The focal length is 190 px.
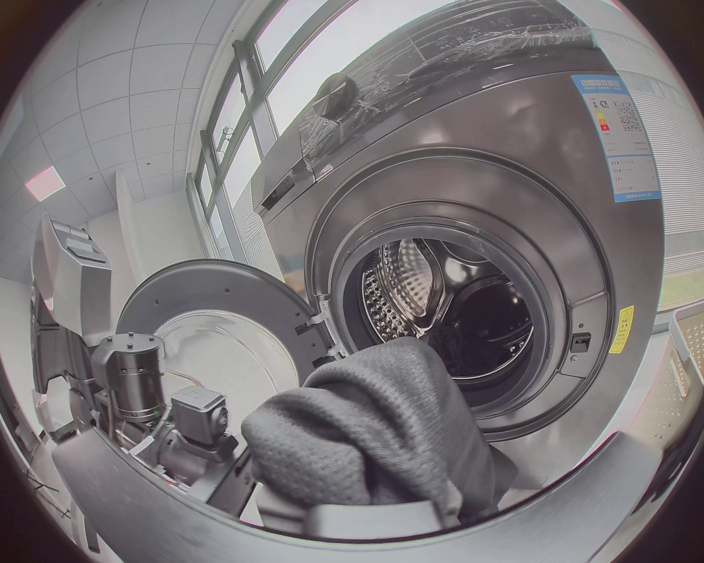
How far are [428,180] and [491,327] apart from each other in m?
0.467

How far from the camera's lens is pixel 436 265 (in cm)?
46.9

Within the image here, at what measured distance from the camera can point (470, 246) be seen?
0.165 metres

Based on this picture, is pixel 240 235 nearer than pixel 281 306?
No

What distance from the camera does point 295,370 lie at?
0.334m

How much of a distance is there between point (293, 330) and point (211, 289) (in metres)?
0.157

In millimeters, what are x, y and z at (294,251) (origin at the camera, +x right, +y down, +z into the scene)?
(-109, -55, 351)

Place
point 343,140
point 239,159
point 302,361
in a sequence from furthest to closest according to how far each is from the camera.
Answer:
point 239,159, point 302,361, point 343,140

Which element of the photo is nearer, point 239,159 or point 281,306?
point 281,306

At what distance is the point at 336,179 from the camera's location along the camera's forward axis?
22.7 cm

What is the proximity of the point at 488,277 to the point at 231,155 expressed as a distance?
2524mm

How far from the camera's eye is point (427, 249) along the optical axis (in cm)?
47.4

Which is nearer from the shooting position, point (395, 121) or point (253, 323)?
point (395, 121)

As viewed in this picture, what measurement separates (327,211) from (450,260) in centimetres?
33.4

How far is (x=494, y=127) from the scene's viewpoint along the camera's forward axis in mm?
107

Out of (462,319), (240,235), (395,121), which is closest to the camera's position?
(395,121)

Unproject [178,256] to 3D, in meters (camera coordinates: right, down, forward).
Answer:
(-3.165, -0.449, 2.695)

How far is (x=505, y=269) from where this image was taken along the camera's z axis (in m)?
0.151

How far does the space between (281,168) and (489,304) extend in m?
0.551

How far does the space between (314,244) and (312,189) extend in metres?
0.089

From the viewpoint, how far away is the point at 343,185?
0.227 meters

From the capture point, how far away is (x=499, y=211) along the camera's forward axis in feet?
0.457

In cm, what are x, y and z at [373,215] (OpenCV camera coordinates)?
(2.6, -8.0, 22.5)
